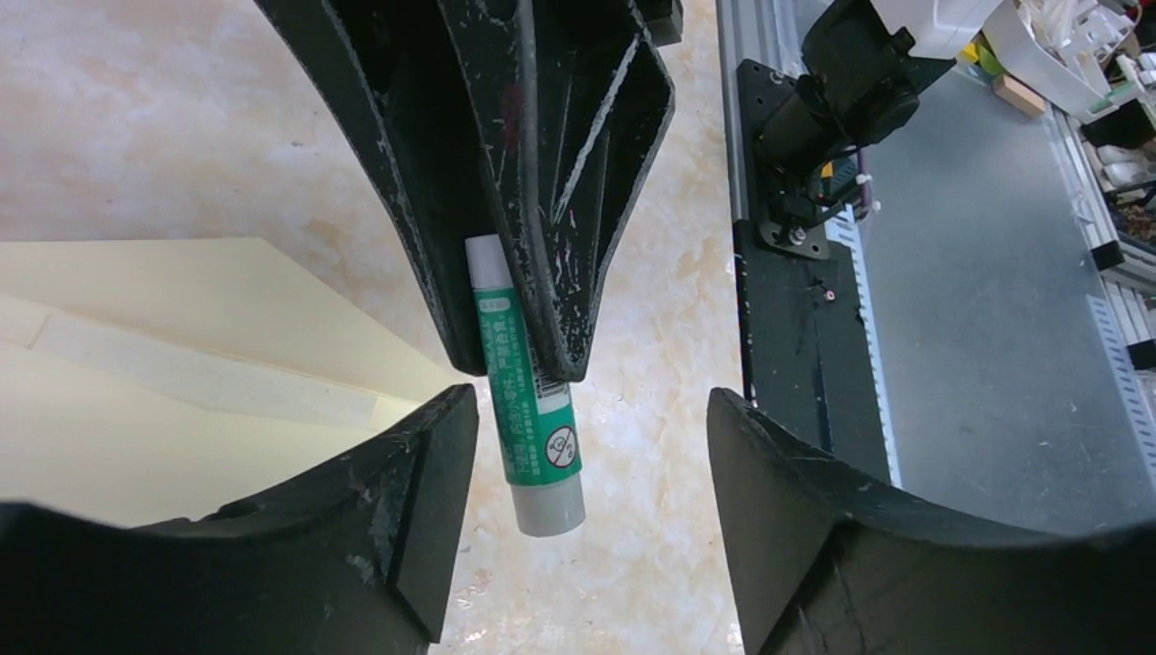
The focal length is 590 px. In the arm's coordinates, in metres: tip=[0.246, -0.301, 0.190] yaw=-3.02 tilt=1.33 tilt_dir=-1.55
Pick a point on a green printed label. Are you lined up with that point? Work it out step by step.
Green printed label: pixel (532, 396)
Spot straight below the gripper: (460, 505)
Offset right in the image ~ -0.017 m (measured in the arm's xy plane; from this camera angle, the point appears right of the landing spot)
Offset up in the image ~ -0.003 m
Image right, in the arm's axes = (cos(yaw), sin(yaw)) = (cos(-3.02), sin(-3.02)) = (-0.993, -0.121)
Image up, in the arm's axes = (-sin(yaw), cos(yaw)) = (0.121, -0.993)
Move = offset right * image right + offset up * image up = -0.017 * (-0.993, -0.121) + (-0.003) * (0.121, -0.993) = (0.017, 0.005) m
Target = tip + move = (0.246, -0.301) + (0.017, 0.005) = (0.263, -0.296) m
Length of the move = sqrt(0.017**2 + 0.005**2) = 0.018 m
Lined up (within 0.02 m)? 0.018 < 0.02, so yes
